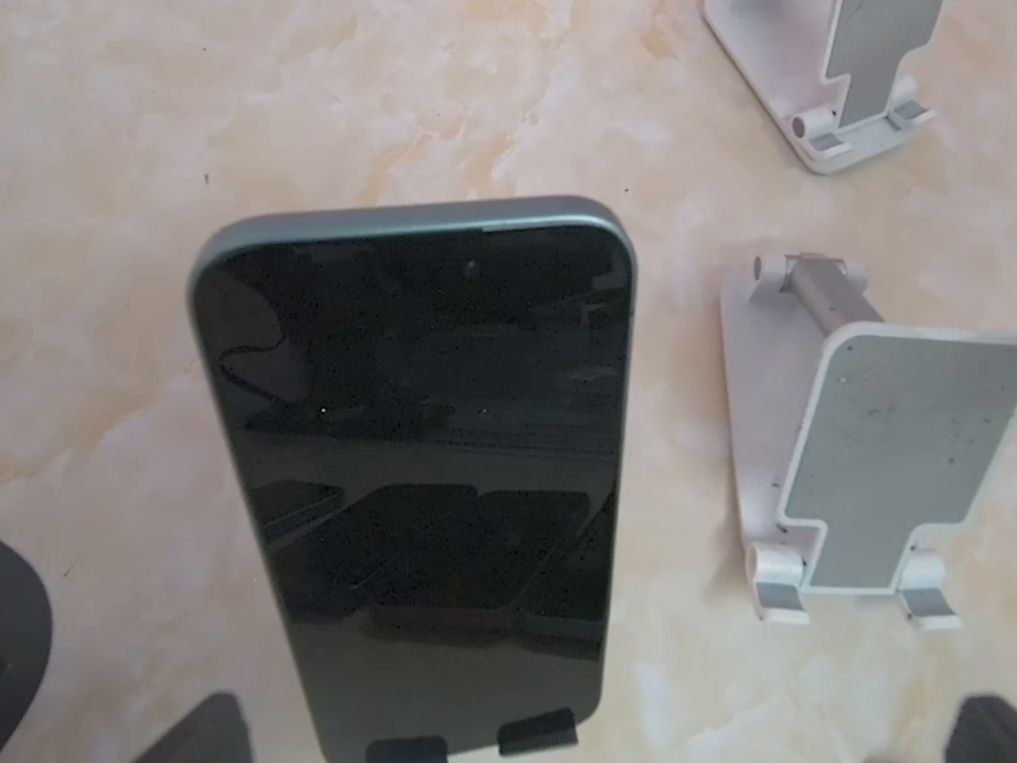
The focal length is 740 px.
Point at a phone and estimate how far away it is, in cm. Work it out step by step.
Location: (415, 345)
Edges: (250, 514), (623, 418)
Size in pixels = sqrt((623 - 250)**2 + (514 - 418)**2) = 385 px
Real size ~ 7.1 cm
Depth = focal length * real size / size in pixels = 740 * 7.1 / 385 = 13.6 cm
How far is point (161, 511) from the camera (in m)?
0.243
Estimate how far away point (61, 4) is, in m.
0.326
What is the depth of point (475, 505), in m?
0.147
